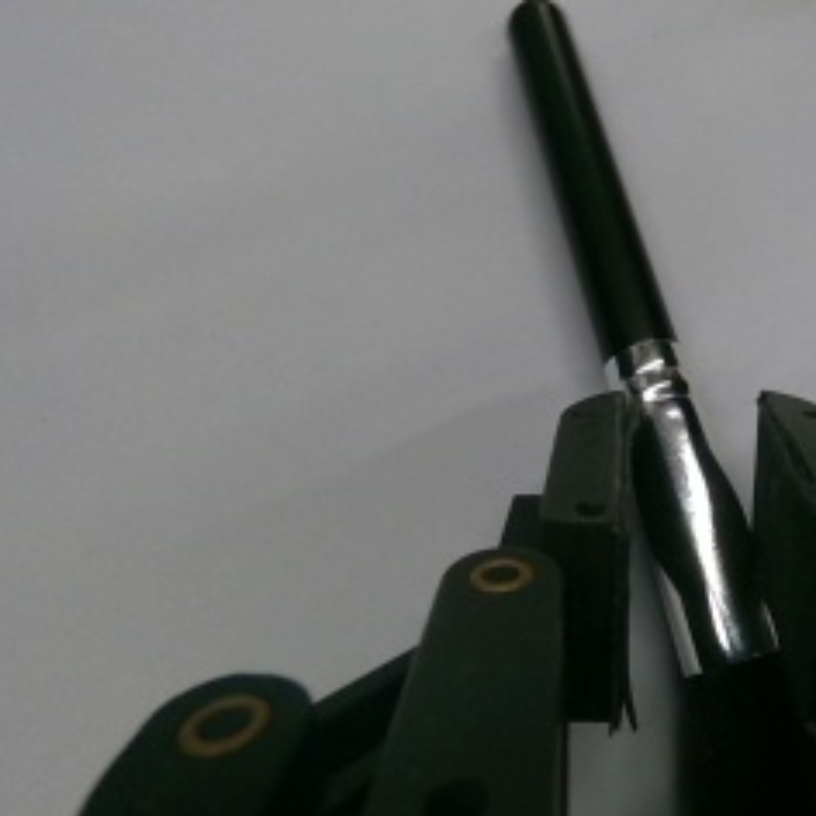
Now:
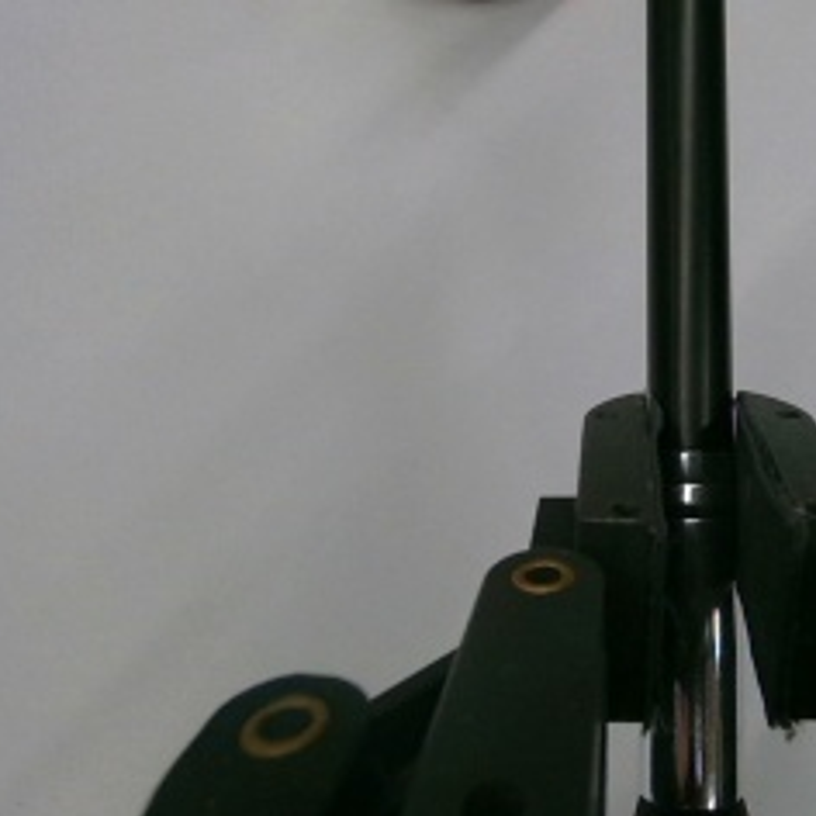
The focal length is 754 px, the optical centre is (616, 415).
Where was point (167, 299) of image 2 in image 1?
[333, 98]
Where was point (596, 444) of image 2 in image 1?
on the gripper
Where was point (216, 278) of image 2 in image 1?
[410, 96]
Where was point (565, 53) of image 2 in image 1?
out of view
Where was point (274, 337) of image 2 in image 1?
[461, 207]
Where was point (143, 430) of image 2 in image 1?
[224, 265]
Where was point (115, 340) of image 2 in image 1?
[240, 127]
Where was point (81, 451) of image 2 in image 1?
[126, 260]
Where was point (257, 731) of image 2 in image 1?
on the gripper
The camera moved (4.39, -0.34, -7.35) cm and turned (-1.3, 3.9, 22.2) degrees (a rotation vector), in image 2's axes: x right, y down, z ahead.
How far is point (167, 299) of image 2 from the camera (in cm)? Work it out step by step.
Same point in image 1: (333, 98)
Lens distortion: small
Without the rotation = (333, 98) rotated by (1.3, -3.9, -22.2) degrees = (164, 214)
Parallax in y = 214 - 299 = -85 px
Pixels from centre = 214 - 415 = -201 px
Depth = (focal length * move down - pixels from centre * move ahead) / parallax = (754 * (-0.34) - (-201) * (-7.35)) / (-85) = (-256.36 - 1477.35) / (-85) = -1733.71 / (-85) = 20.4 cm
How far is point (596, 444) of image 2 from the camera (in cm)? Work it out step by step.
Same point in image 1: it moves with the camera, so can't triangulate
Estimated depth ~ 8.8 cm
